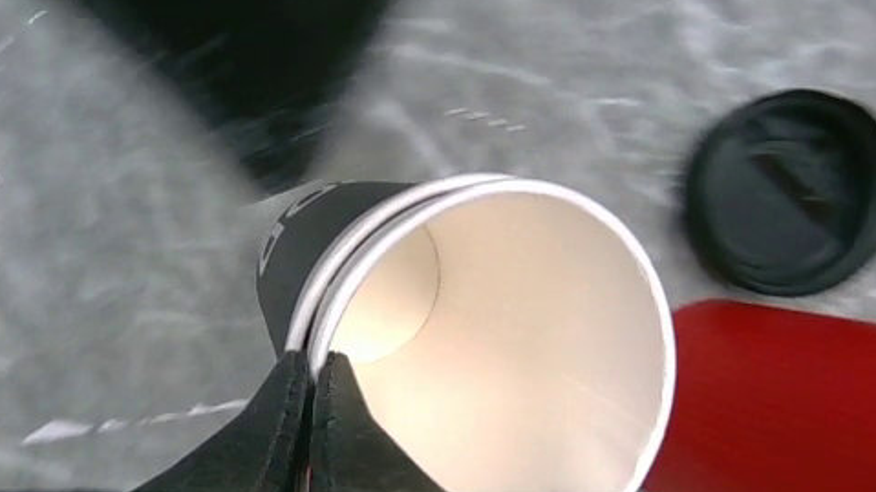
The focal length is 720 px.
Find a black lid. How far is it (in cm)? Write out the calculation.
Position in the image: (792, 176)
Edges: (791, 90), (791, 295)
Apparent size = 295 - 90 = 205 px
True size ≈ 9.2 cm
Distance from the camera = focal length × true size / apparent size = 720 × 9.2 / 205 = 32.3 cm
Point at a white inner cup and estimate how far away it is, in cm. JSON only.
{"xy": [500, 319], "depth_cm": 19.7}
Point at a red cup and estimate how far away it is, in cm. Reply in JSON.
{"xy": [789, 441], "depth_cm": 24.9}
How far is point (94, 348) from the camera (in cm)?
28.1
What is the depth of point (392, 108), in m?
0.302
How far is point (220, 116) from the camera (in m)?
0.102
